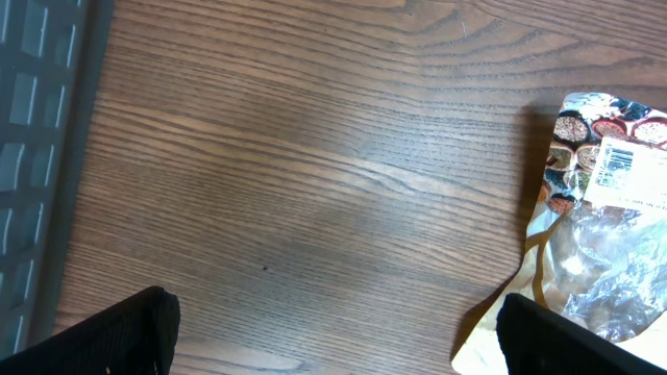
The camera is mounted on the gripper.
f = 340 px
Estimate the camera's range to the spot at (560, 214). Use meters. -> It's about 0.224 meters away.
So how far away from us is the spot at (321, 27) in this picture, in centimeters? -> About 24.5 centimeters from the camera.
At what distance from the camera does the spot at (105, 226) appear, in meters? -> 0.255 meters or so.
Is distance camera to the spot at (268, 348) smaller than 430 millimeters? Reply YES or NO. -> YES
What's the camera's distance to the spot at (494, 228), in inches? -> Approximately 10.0 inches.
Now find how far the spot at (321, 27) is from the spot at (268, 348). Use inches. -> Around 9.6 inches.
